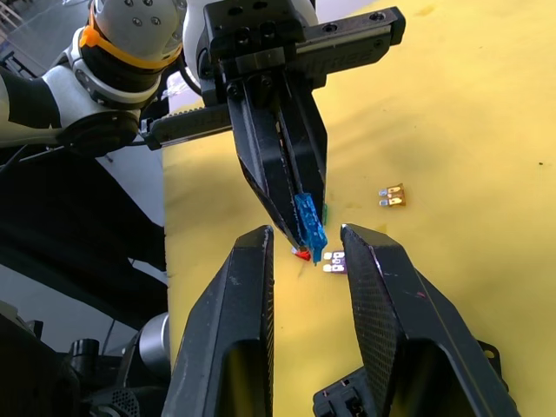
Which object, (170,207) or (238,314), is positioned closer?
(238,314)

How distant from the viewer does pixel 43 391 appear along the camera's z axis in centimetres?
25.6

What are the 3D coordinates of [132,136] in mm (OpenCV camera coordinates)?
(-139, -69, 329)

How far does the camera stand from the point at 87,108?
27.9 cm

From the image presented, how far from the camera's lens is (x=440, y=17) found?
0.357 meters

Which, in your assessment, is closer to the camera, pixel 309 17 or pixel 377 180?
pixel 309 17

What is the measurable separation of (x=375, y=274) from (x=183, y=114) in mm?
146

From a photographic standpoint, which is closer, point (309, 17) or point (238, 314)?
point (238, 314)

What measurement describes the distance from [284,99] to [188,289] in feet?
0.665

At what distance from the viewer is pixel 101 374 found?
1.600 ft

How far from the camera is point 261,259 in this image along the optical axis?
75 millimetres

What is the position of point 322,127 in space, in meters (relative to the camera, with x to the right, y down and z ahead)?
(0.019, -0.032, 0.136)

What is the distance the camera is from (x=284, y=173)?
119 millimetres

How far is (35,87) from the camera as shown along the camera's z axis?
0.253 meters

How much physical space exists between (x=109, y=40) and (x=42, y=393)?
10.45 inches

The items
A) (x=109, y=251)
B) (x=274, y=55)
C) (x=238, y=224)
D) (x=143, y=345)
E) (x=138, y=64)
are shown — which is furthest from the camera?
(x=109, y=251)

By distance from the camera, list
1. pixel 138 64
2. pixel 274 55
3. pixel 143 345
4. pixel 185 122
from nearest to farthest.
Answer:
pixel 274 55
pixel 185 122
pixel 138 64
pixel 143 345

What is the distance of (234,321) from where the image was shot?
0.202 ft

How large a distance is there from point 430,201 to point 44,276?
86.4 cm

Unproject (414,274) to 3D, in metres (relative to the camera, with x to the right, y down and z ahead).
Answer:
(0.029, 0.014, 0.070)

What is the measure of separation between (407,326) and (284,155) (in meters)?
0.079

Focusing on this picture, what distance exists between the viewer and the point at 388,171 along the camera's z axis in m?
0.277

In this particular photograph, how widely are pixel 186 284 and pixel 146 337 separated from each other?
0.558ft
